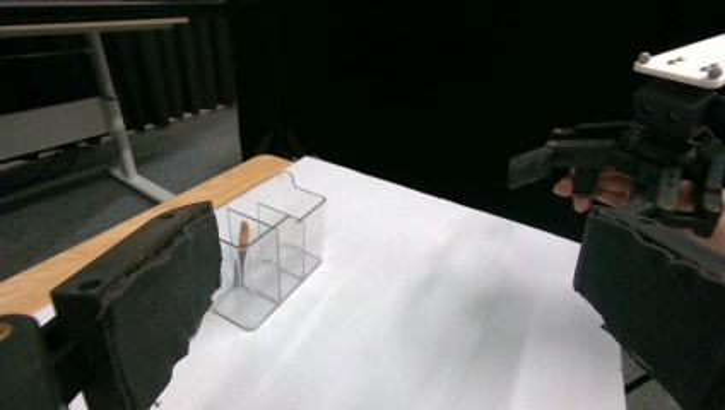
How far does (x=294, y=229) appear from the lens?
1.170ft

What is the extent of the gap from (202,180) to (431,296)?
1.634 metres

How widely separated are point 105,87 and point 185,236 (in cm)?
175.8

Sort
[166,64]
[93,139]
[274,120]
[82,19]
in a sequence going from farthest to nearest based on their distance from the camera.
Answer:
1. [166,64]
2. [93,139]
3. [274,120]
4. [82,19]

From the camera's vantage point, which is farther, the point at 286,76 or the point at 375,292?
the point at 286,76

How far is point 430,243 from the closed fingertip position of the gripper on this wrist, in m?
0.391

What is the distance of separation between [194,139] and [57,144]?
30.65 inches

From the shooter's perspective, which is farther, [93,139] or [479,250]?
[93,139]

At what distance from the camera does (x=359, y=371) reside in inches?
12.83

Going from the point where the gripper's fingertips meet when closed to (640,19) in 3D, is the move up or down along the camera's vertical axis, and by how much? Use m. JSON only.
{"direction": "up", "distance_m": 0.477}

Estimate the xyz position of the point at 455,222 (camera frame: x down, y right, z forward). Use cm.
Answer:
(2.5, 13.5, 53.9)

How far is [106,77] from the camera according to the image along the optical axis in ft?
4.740

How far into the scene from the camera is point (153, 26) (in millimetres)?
1126

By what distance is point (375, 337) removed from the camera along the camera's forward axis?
35.8 cm

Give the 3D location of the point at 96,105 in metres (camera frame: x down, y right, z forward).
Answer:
(-0.409, -1.080, 1.495)

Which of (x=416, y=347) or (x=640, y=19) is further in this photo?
(x=640, y=19)

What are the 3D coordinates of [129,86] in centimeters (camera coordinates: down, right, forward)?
(-66.2, -129.2, 203.8)

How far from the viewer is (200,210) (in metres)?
0.082

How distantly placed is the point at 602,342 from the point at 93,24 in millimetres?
1241

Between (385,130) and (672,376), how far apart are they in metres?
1.475

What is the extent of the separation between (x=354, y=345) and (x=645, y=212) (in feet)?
0.828

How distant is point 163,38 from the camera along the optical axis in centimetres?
208.7

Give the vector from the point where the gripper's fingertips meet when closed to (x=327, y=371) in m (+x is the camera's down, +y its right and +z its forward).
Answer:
(0.137, -0.040, 0.209)

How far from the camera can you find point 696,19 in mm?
875

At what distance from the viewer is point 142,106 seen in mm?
2153

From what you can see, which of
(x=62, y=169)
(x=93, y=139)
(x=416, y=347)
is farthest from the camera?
(x=93, y=139)

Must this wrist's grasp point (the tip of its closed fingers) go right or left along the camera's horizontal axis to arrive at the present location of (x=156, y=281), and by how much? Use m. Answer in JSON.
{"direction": "left", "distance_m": 0.046}
